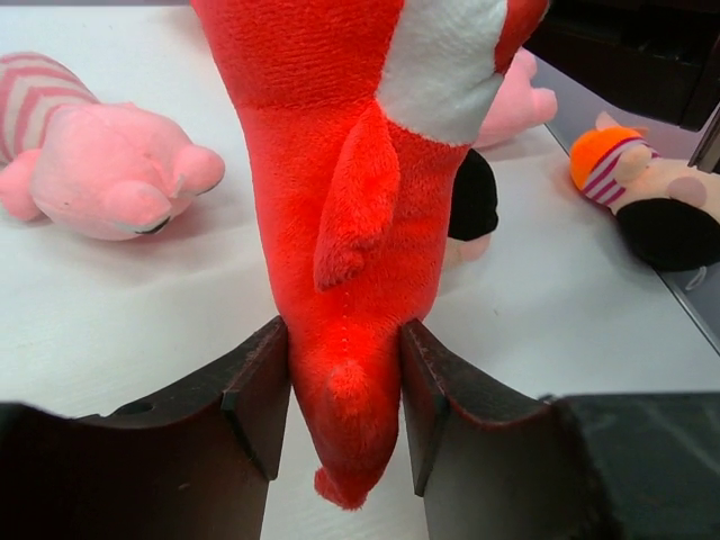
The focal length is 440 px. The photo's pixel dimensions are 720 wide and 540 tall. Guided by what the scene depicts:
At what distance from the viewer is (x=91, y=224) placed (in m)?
0.291

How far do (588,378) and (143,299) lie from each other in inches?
14.04

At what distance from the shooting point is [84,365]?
289 mm

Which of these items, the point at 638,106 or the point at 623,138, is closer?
the point at 638,106

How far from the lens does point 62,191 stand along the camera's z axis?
0.918 ft

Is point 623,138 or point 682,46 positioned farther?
point 623,138

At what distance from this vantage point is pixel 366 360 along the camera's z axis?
0.118 metres

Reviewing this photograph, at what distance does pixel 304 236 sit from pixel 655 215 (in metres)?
0.398

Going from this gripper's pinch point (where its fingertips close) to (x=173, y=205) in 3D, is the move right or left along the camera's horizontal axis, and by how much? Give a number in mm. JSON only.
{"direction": "left", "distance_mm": 129}

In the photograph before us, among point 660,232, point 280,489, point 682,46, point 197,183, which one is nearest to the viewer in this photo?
point 682,46

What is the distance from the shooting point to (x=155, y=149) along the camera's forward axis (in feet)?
0.974

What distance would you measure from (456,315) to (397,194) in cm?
27.6

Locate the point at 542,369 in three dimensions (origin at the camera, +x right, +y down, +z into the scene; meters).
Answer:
(0.147, 0.076, 0.358)

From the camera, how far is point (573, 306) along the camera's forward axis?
1.304 ft

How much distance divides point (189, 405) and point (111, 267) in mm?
295

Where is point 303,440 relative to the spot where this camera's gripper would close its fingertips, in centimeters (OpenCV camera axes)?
(-3.4, 9.4, 14.5)

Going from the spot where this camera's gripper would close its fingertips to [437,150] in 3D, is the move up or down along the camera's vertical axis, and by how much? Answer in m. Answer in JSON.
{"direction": "up", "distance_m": 0.048}

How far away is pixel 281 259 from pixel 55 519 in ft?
0.283

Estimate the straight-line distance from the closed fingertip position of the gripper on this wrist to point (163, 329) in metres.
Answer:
0.213

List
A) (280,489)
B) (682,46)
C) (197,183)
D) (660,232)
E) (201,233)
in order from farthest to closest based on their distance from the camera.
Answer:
(660,232), (201,233), (197,183), (280,489), (682,46)

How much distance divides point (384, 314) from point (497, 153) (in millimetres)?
412

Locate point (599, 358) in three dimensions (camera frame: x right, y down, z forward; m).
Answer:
(0.202, 0.070, 0.375)

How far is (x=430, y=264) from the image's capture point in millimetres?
128

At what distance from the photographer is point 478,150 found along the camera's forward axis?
47.8 centimetres

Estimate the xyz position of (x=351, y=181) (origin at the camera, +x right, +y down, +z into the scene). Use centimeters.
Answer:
(-0.3, -2.2, 10.1)

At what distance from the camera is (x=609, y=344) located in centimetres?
38.5

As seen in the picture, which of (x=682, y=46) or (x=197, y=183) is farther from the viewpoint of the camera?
(x=197, y=183)
